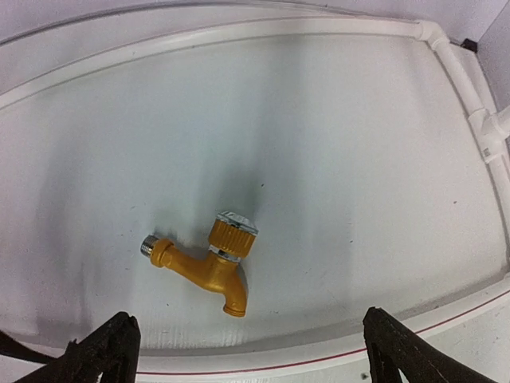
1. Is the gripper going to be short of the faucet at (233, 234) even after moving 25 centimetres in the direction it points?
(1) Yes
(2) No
(2) No
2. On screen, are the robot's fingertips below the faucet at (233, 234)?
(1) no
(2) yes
(2) yes
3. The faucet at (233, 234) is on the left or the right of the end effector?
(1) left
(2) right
(1) left
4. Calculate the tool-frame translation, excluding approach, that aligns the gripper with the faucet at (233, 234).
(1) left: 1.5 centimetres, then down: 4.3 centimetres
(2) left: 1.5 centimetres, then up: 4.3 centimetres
(1) left: 1.5 centimetres, then down: 4.3 centimetres
